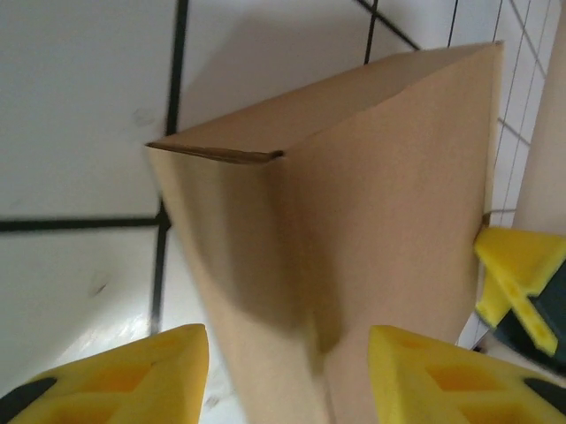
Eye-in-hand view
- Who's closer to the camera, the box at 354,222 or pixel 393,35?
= box at 354,222
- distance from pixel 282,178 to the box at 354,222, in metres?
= 0.03
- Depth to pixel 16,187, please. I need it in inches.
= 3
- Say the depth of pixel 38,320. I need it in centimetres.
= 9
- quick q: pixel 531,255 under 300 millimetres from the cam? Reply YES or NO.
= YES
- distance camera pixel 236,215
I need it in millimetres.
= 79
